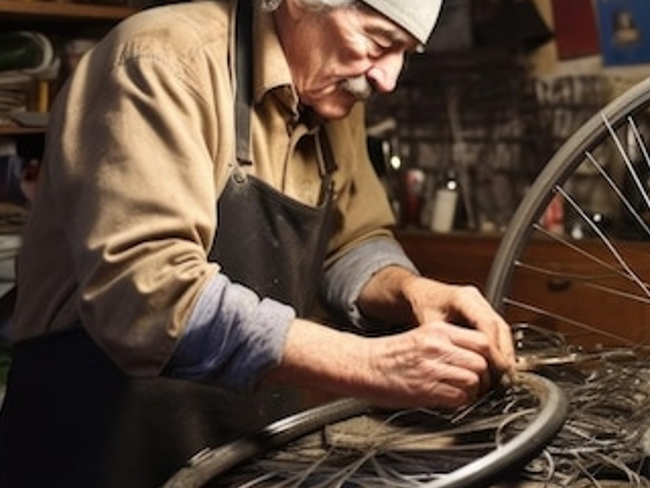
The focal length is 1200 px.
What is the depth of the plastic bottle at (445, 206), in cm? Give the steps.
Edge pixels: (449, 171), (440, 233)
True size ≈ 17.5 cm
Size in the image = √((449 − 440)² + (233 − 171)²) = 63 px
Distance from the camera = focal length × true size ÷ size in the image = 1200 × 17.5 ÷ 63 = 333.3 cm
